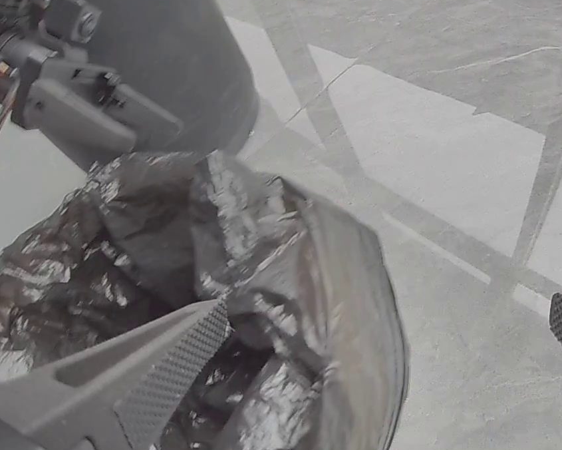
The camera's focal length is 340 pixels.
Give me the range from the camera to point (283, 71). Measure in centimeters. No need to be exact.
58 centimeters
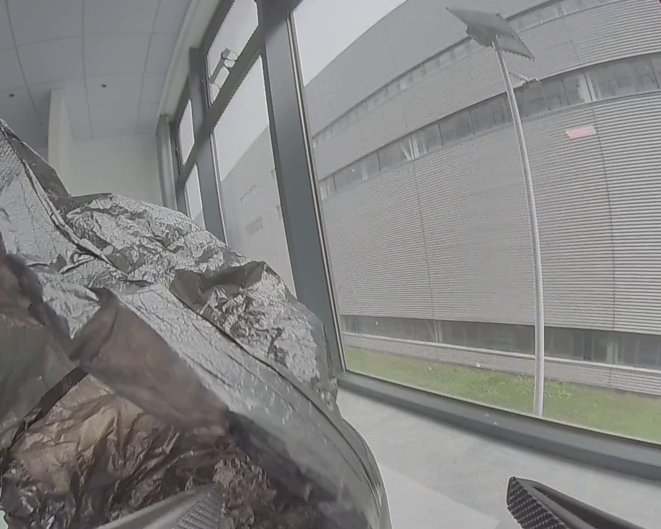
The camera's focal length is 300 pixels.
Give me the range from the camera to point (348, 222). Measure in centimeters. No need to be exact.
122 centimeters
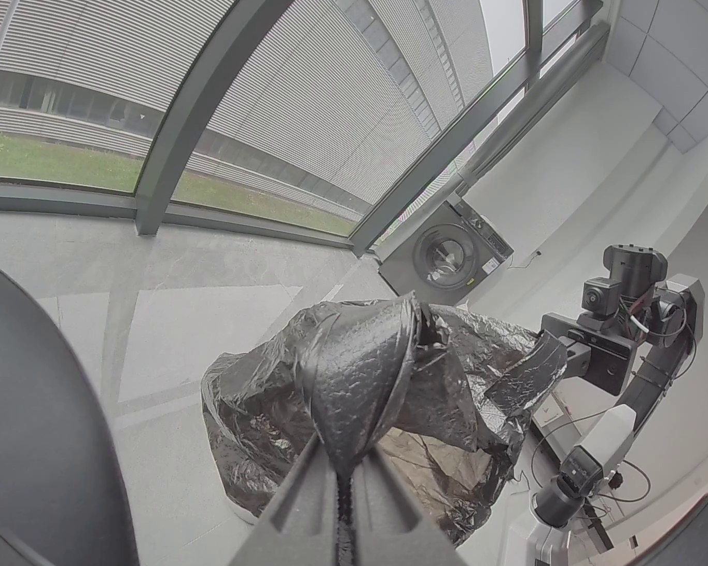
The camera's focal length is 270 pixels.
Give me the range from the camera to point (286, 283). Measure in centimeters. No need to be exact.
112 centimeters
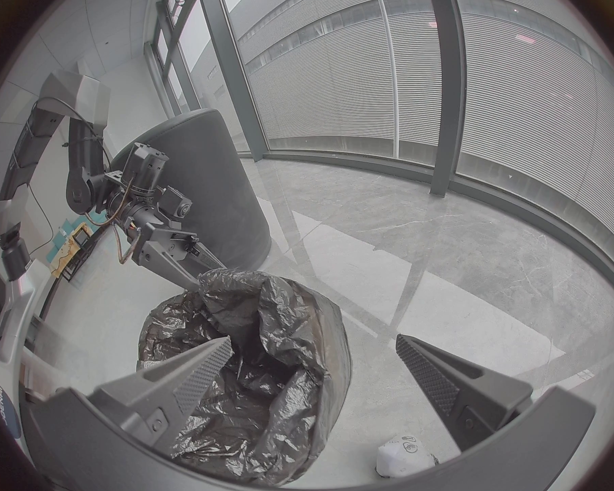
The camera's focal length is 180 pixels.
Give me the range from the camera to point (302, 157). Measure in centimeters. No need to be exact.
108 centimeters
